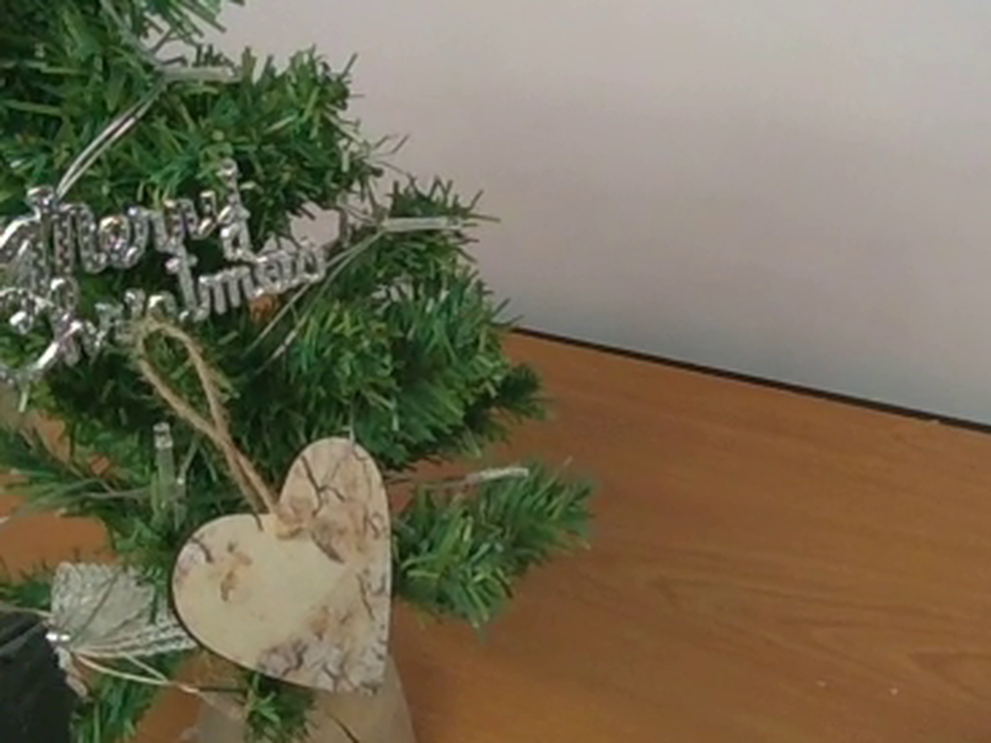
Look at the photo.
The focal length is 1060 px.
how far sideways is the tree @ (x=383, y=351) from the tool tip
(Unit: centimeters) 6.0 centimeters left.
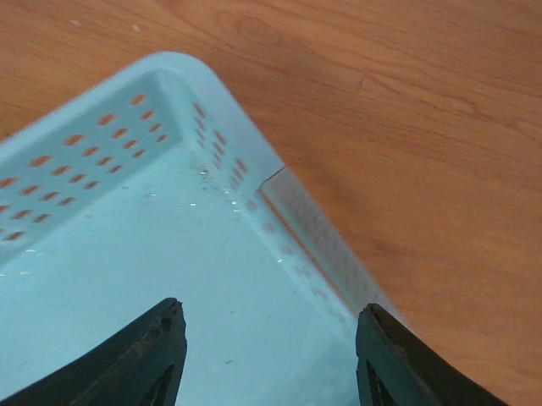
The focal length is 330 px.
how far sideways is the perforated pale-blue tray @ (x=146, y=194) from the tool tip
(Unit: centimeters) 7.9 centimeters left.
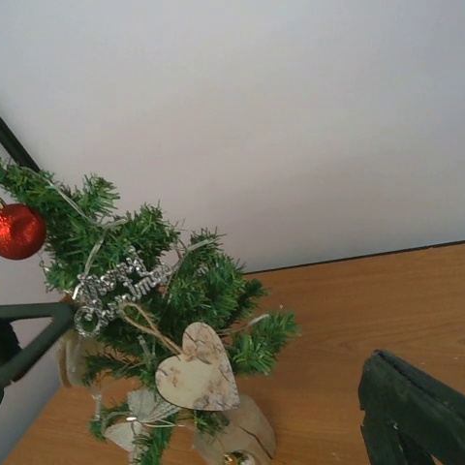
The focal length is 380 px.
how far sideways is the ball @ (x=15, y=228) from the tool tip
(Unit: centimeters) 13.7 centimeters left.
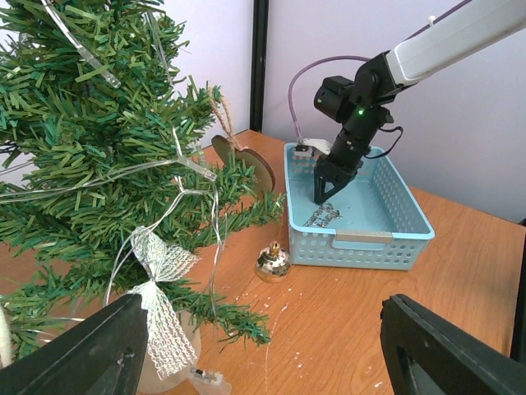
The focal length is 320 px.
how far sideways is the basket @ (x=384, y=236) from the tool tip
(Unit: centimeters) 16.7 centimeters right.
